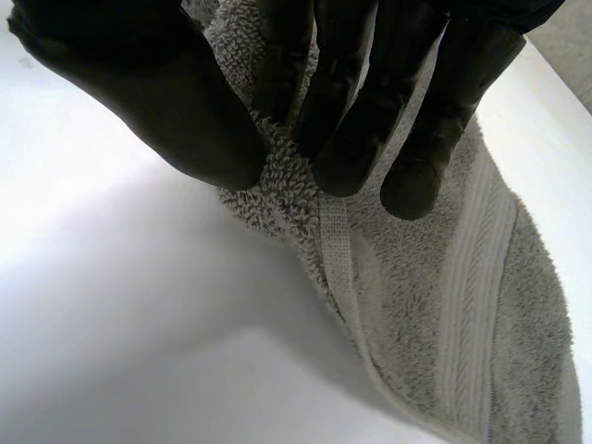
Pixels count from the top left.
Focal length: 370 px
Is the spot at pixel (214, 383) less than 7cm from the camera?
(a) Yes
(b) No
(b) No
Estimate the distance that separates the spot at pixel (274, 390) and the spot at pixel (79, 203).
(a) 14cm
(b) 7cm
(a) 14cm
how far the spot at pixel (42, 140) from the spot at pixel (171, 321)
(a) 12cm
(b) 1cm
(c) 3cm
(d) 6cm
(a) 12cm
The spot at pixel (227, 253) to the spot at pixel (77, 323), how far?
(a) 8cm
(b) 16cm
(a) 8cm
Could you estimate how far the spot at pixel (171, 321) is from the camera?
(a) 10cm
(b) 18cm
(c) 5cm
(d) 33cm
(b) 18cm
